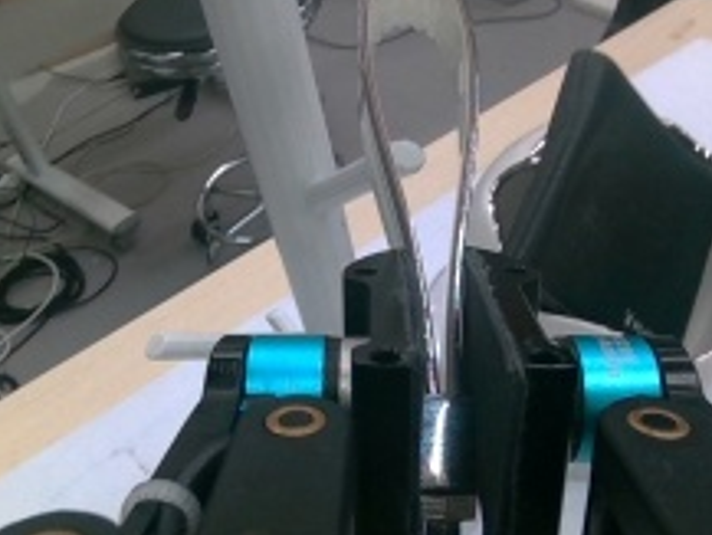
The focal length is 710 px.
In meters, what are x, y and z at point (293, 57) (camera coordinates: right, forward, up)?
(-0.014, 0.161, 0.046)

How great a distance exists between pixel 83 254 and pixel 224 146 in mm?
457

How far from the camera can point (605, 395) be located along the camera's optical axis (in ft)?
0.27

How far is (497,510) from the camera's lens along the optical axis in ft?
0.28

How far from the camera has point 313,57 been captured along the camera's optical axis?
2.10m

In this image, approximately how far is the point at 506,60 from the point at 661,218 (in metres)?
1.72

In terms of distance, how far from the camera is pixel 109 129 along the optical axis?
6.548ft

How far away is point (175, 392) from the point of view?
0.39 metres

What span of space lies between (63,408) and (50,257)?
128.0 cm

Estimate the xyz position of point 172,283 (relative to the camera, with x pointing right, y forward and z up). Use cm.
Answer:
(-37.6, 147.2, -3.5)

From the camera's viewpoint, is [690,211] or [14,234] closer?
[690,211]

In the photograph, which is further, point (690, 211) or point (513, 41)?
point (513, 41)

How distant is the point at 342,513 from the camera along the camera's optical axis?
6.1 cm

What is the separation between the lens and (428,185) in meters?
0.50

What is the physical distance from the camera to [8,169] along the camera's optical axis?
1829 millimetres

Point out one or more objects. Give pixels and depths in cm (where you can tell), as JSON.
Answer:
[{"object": "post", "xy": [260, 109], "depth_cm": 16.4}, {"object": "short peg", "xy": [372, 169]}]

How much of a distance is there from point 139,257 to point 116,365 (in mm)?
1177

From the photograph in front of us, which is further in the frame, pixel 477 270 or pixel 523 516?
pixel 477 270
